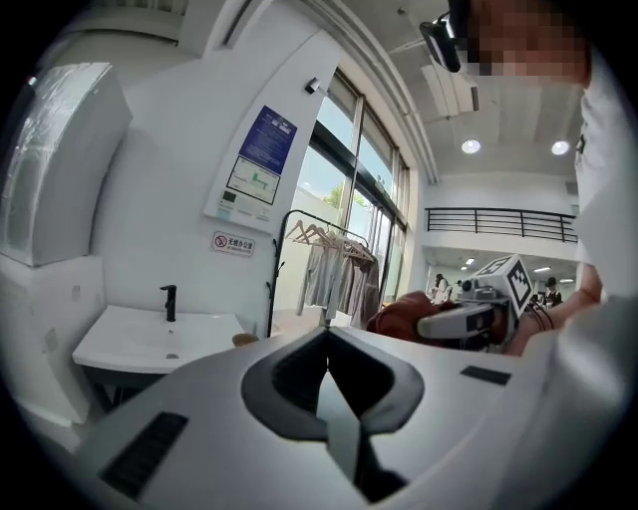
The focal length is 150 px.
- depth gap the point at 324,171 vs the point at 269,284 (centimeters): 81.7
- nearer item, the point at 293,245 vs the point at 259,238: point at 259,238
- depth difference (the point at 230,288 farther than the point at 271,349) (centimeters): 73.3
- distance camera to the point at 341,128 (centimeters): 195.1
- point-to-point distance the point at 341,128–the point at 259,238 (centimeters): 225.0
